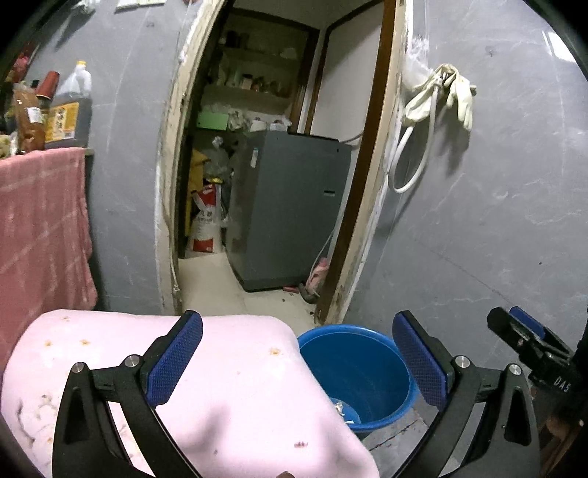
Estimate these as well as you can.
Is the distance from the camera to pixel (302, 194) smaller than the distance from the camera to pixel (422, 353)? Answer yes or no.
no

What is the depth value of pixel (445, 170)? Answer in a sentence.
From where the picture was taken, pixel (445, 170) is about 62.9 centimetres away.

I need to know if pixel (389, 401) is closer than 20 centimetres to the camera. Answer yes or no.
no

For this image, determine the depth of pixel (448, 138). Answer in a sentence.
From where the picture was taken, pixel (448, 138) is about 59.4 centimetres away.

